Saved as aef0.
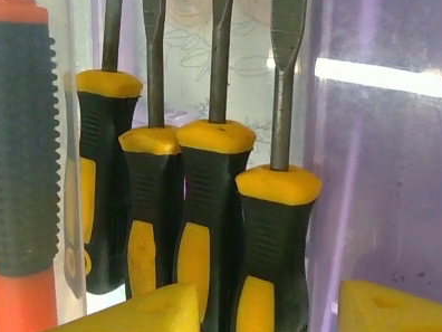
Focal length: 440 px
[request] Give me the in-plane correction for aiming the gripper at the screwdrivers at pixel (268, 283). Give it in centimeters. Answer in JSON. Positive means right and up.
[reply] {"right_cm": 0.0, "up_cm": 0.5}
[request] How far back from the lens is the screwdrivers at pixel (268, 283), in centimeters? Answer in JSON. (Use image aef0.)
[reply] {"result_cm": 9.2}
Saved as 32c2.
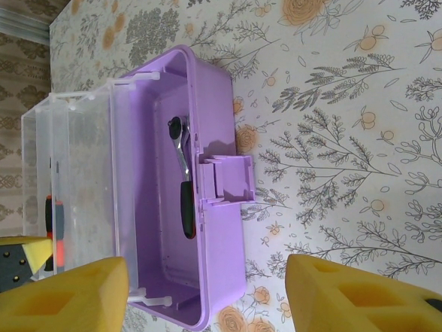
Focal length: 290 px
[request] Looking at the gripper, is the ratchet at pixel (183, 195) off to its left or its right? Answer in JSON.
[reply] {"result": "left"}
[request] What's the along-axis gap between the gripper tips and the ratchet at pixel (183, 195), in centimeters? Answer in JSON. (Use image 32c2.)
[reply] {"result_cm": 23.0}
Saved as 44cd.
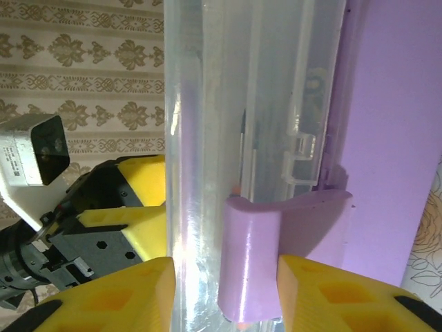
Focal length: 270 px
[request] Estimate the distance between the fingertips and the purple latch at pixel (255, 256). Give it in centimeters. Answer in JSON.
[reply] {"result_cm": 1.1}
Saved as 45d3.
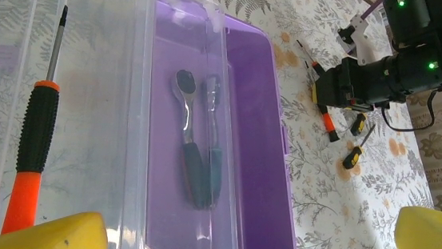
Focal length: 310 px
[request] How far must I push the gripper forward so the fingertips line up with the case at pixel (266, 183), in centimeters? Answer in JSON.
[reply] {"result_cm": 19.7}
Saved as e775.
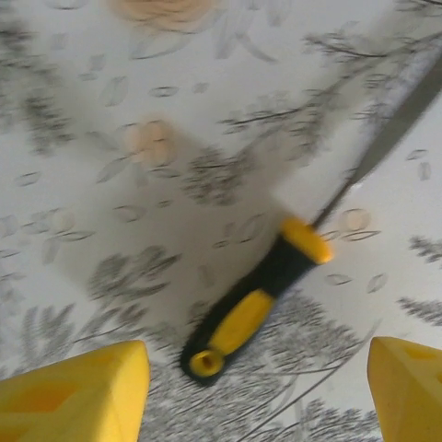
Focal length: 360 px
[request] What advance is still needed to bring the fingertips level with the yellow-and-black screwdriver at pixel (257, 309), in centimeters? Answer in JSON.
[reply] {"result_cm": 1.4}
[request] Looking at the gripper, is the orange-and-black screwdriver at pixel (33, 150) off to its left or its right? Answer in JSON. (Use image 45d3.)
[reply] {"result": "left"}
